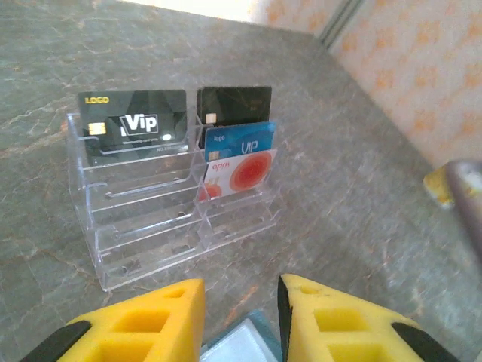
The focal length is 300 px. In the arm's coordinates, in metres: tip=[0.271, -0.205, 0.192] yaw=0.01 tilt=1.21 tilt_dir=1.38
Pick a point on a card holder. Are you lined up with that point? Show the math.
Card holder: at (154, 214)
Spot straight below the gripper: below the image
Gap right in the image ≈ -0.011 m
Gap up in the image ≈ 0.132 m
Image right, in the arm's axes = (cos(yaw), sin(yaw)) = (cos(0.01), sin(0.01)) = (1.000, 0.010)
Image up, in the arm's axes = (-sin(yaw), cos(yaw)) = (-0.010, 1.000)
Move = gap right * image right + gap up * image up = -0.011 * (1.000, 0.010) + 0.132 * (-0.010, 1.000) = (-0.012, 0.132) m
New position = tip + move = (0.271, -0.205) + (-0.012, 0.132) = (0.259, -0.073) m
Length of the move = sqrt((-0.012)^2 + 0.132^2) = 0.133 m
Lined up (within 0.02 m)? 0.133 >= 0.02, so no
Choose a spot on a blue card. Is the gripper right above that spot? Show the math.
Blue card: at (242, 139)
Spot straight below the gripper: below the image
Gap right in the image ≈ 0.046 m
Gap up in the image ≈ 0.186 m
Image right, in the arm's axes = (cos(yaw), sin(yaw)) = (cos(0.01), sin(0.01)) = (1.000, 0.010)
Image up, in the arm's axes = (-sin(yaw), cos(yaw)) = (-0.010, 1.000)
Move = gap right * image right + gap up * image up = 0.046 * (1.000, 0.010) + 0.186 * (-0.010, 1.000) = (0.044, 0.186) m
New position = tip + move = (0.271, -0.205) + (0.044, 0.186) = (0.315, -0.019) m
Length of the move = sqrt(0.044^2 + 0.186^2) = 0.191 m
Lined up (within 0.02 m)? 0.191 >= 0.02, so no
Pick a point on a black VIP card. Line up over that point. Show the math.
Black VIP card: at (136, 121)
Spot straight below the gripper: below the image
Gap right in the image ≈ -0.050 m
Gap up in the image ≈ 0.153 m
Image right, in the arm's axes = (cos(yaw), sin(yaw)) = (cos(0.01), sin(0.01)) = (1.000, 0.010)
Image up, in the arm's axes = (-sin(yaw), cos(yaw)) = (-0.010, 1.000)
Move = gap right * image right + gap up * image up = -0.050 * (1.000, 0.010) + 0.153 * (-0.010, 1.000) = (-0.052, 0.152) m
New position = tip + move = (0.271, -0.205) + (-0.052, 0.152) = (0.219, -0.053) m
Length of the move = sqrt((-0.052)^2 + 0.152^2) = 0.161 m
Lined up before moving (within 0.02 m)? 0.161 >= 0.02, so no
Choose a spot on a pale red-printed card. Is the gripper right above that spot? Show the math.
Pale red-printed card: at (242, 173)
Spot straight below the gripper: below the image
Gap right in the image ≈ 0.060 m
Gap up in the image ≈ 0.169 m
Image right, in the arm's axes = (cos(yaw), sin(yaw)) = (cos(0.01), sin(0.01)) = (1.000, 0.010)
Image up, in the arm's axes = (-sin(yaw), cos(yaw)) = (-0.010, 1.000)
Move = gap right * image right + gap up * image up = 0.060 * (1.000, 0.010) + 0.169 * (-0.010, 1.000) = (0.058, 0.170) m
New position = tip + move = (0.271, -0.205) + (0.058, 0.170) = (0.329, -0.035) m
Length of the move = sqrt(0.058^2 + 0.170^2) = 0.180 m
Lined up (within 0.02 m)? 0.180 >= 0.02, so no
